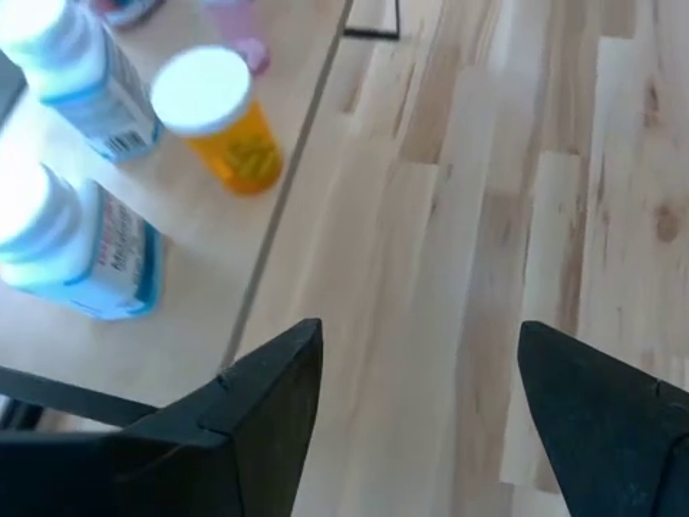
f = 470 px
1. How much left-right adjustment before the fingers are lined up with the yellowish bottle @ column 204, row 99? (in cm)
left: 9.2
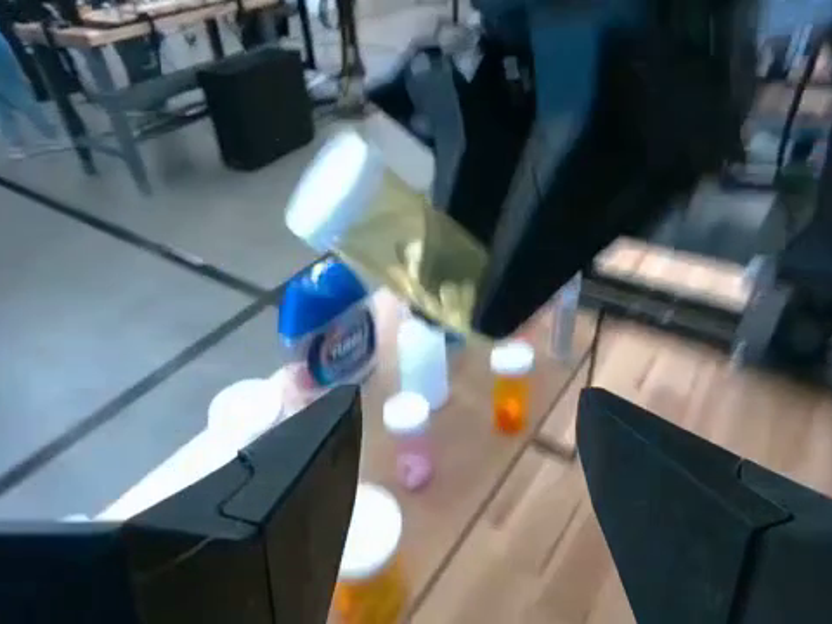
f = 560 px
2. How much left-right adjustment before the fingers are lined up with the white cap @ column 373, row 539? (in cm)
left: 3.5
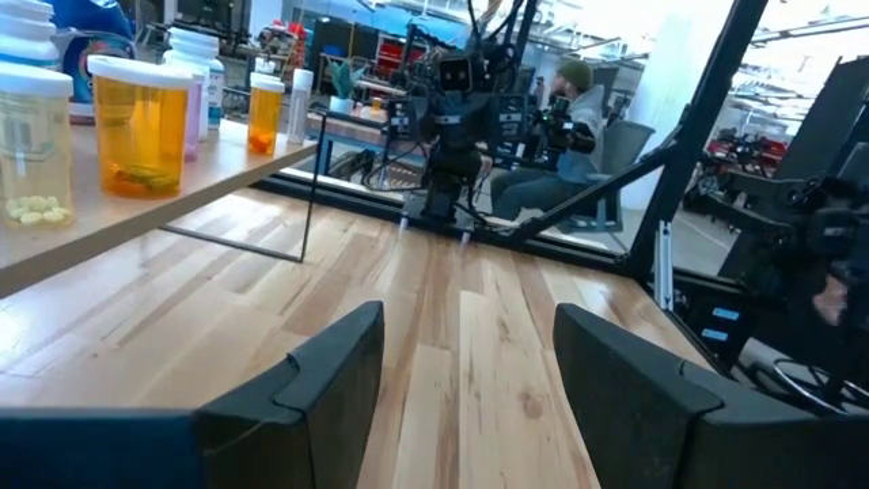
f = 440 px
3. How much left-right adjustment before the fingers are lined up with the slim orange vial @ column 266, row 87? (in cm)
left: 15.1
